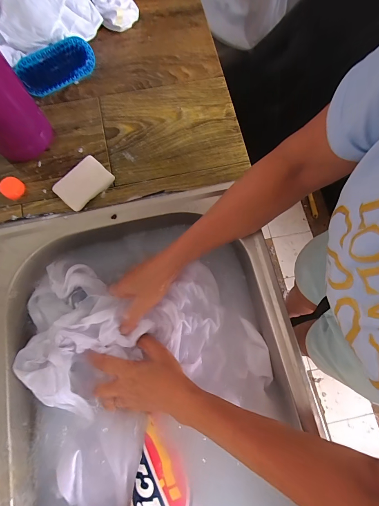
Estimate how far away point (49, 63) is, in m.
0.427
